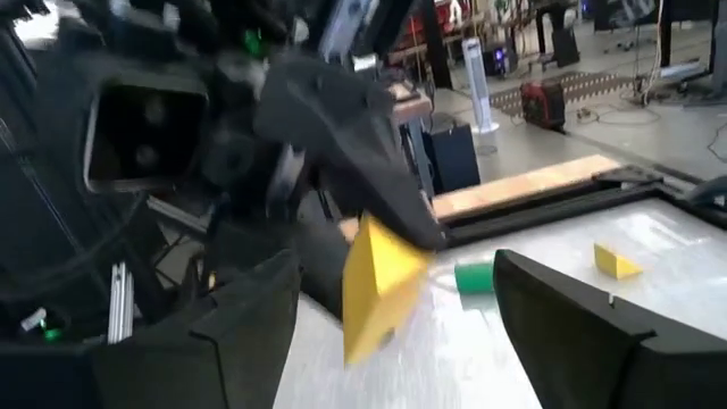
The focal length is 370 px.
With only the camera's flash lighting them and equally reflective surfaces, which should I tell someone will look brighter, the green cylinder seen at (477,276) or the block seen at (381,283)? The block
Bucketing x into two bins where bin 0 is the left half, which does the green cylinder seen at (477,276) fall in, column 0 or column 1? Column 1
